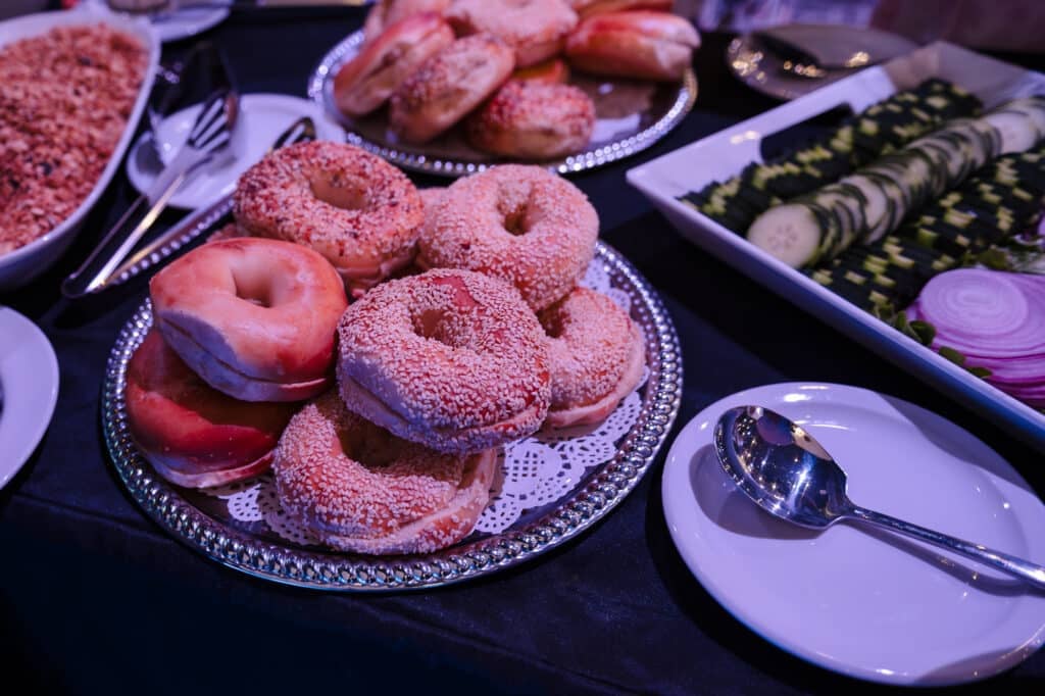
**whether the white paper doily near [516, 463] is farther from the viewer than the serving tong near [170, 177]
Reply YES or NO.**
NO

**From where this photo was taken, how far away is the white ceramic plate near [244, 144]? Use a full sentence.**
The photo places the white ceramic plate near [244, 144] at a depth of 67.0 cm.

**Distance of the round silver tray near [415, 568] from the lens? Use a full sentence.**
The round silver tray near [415, 568] sits 40.4 cm from the camera.

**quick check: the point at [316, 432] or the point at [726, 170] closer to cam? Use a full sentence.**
The point at [316, 432] and the point at [726, 170] differ in depth, and the closer of them is the point at [316, 432].

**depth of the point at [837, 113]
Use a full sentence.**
The range from the camera to the point at [837, 113] is 71.2 cm.

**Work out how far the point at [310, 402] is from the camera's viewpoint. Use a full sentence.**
The distance between the camera and the point at [310, 402] comes out to 44.8 cm.

